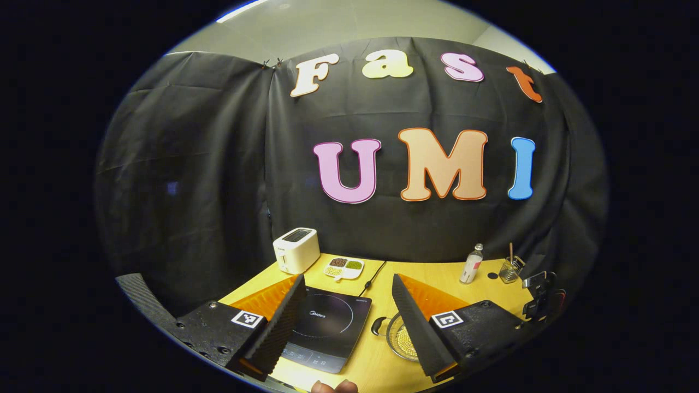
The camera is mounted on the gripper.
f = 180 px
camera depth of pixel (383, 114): 59.5 cm
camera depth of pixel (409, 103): 54.5 cm
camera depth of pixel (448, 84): 46.4 cm
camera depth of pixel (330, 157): 72.2 cm
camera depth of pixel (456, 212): 58.2 cm
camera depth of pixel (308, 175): 78.6 cm
